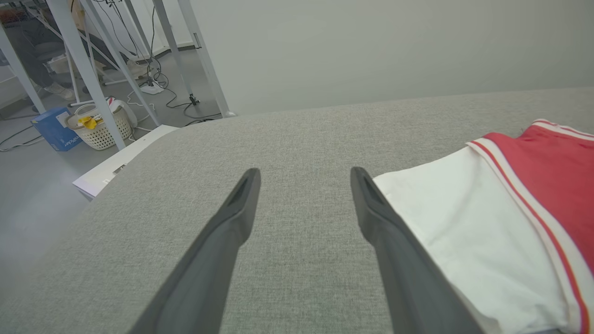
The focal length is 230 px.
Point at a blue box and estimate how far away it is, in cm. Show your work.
Position in the image: (62, 138)
Endpoints: (46, 111), (70, 148)
Span in the image = √((70 − 46)² + (148 − 111)²) = 44 px
Actual span ≈ 19.4 cm
Distance from the camera = focal length × actual span / span in the image = 230 × 19.4 / 44 = 101.4 cm
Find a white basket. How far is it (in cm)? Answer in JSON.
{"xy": [95, 136], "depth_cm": 96.0}
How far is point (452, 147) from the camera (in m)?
0.214
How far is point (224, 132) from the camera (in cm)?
31.4
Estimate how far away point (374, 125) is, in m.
0.265
